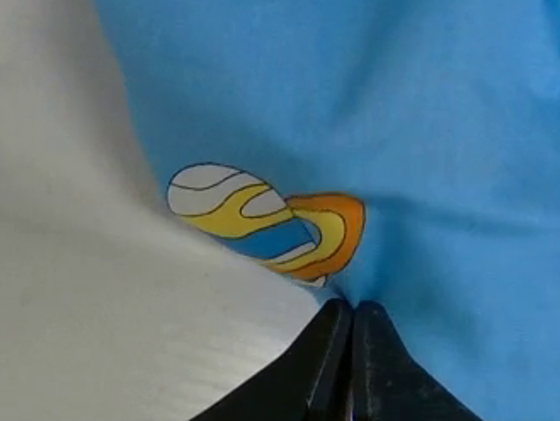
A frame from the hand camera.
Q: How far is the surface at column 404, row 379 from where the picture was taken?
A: approx. 94 mm
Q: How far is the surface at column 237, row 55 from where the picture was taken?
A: approx. 160 mm
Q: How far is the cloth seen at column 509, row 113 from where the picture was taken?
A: approx. 169 mm
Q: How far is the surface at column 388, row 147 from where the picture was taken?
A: approx. 167 mm
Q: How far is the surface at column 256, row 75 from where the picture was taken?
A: approx. 161 mm
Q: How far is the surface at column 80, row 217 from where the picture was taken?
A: approx. 171 mm
